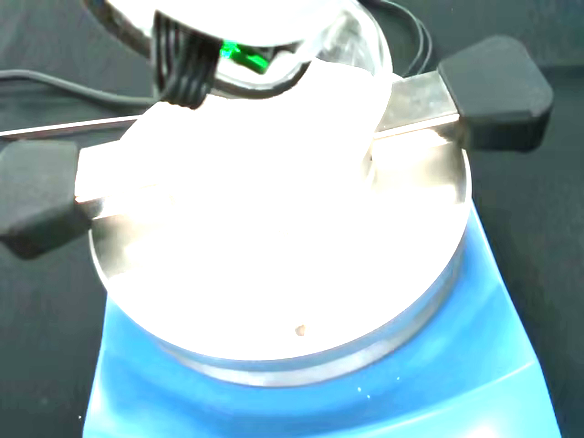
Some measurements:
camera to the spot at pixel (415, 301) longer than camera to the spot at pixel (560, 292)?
no
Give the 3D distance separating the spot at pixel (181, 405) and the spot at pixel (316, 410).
47 millimetres
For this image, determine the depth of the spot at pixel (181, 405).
195 millimetres
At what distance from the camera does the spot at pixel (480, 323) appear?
200 millimetres
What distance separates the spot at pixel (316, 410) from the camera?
188 millimetres
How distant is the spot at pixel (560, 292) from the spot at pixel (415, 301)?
127 millimetres
